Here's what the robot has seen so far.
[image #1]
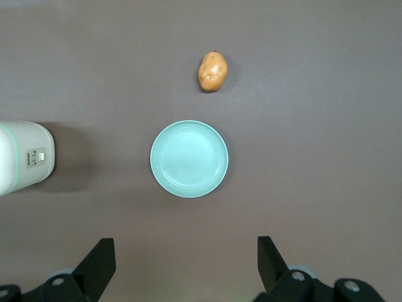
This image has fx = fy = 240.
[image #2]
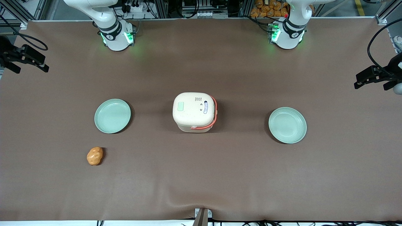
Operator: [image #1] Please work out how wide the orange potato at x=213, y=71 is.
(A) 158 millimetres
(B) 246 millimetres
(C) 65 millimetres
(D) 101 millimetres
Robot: (C)
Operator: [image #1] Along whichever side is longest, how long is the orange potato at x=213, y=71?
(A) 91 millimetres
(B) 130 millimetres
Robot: (A)
